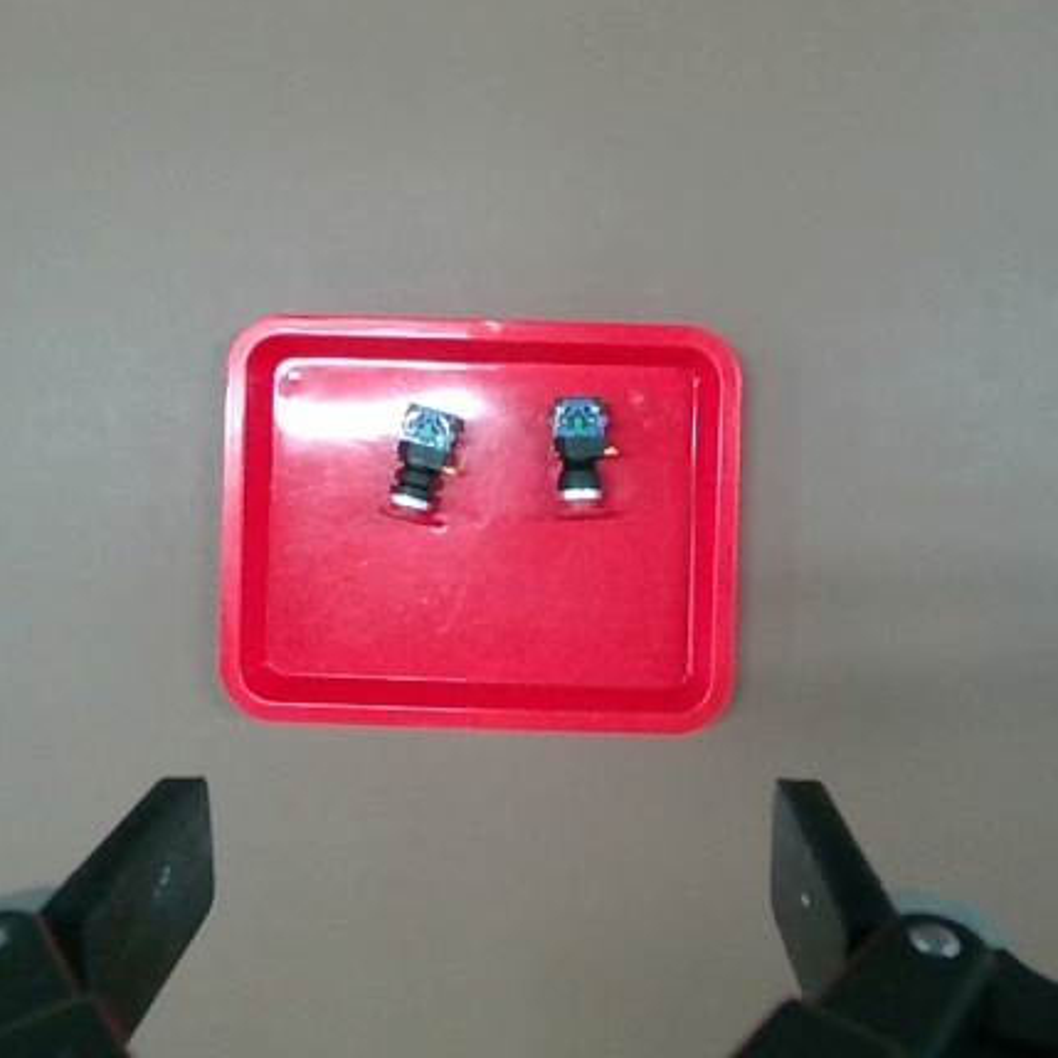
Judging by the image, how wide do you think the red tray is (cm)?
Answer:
About 33.2 cm, judging by the image.
